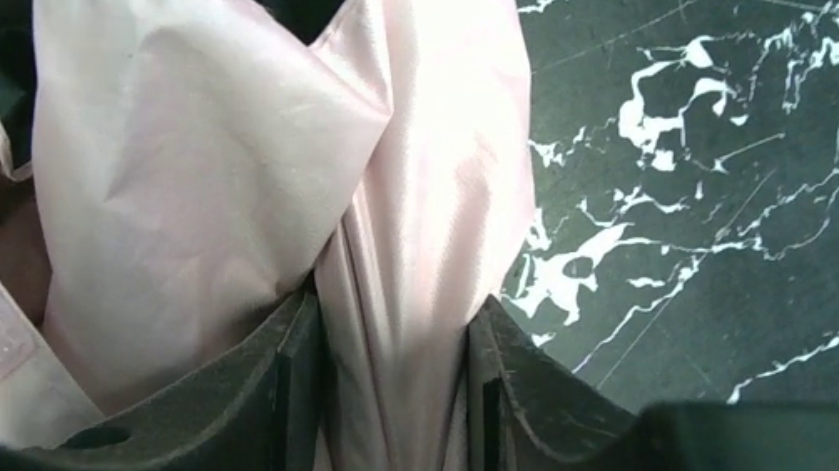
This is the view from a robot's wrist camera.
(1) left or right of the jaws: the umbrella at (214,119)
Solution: left
